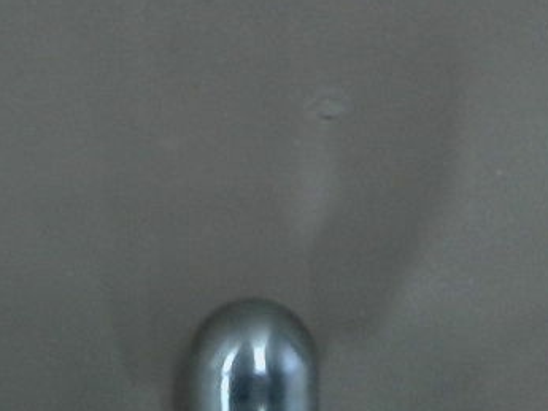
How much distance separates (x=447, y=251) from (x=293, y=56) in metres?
0.06

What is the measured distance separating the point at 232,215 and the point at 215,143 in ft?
0.05

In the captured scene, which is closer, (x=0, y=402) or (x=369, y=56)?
(x=369, y=56)

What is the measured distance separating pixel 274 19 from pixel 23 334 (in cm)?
9.0

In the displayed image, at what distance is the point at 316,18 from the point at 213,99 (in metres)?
0.03

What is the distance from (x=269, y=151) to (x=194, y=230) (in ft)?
0.08

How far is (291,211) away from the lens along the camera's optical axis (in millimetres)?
161

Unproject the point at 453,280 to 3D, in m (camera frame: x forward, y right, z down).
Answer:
(0.170, 0.039, 0.016)

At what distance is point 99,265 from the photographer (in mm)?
162

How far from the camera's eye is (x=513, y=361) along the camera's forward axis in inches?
7.04

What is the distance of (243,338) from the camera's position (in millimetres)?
161

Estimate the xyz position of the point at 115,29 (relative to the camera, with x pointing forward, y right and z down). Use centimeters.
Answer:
(14.4, -3.2, -3.6)

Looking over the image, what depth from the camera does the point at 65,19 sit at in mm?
142

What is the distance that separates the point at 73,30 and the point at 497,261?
104 mm

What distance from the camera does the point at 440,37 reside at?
151mm

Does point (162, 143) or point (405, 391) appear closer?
point (162, 143)

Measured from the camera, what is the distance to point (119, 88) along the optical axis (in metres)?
0.15

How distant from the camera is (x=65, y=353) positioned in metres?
0.17

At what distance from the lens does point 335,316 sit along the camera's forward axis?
17.1cm

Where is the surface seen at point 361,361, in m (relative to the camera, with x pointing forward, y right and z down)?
(0.176, 0.020, 0.035)
